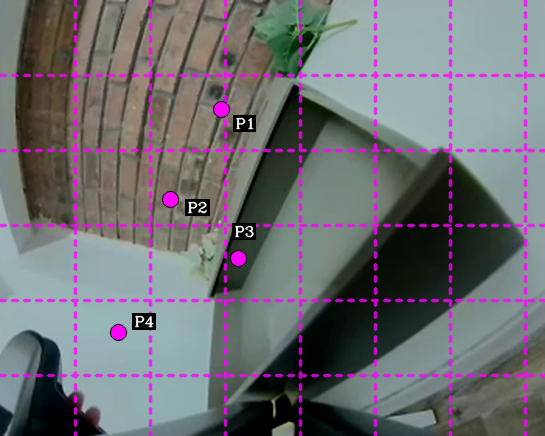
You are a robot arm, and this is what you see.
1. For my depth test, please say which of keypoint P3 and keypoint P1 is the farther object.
keypoint P1
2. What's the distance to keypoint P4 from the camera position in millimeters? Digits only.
592
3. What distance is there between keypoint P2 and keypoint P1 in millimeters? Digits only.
286
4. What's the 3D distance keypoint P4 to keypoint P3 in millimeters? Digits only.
628
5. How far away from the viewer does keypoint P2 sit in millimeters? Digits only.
671
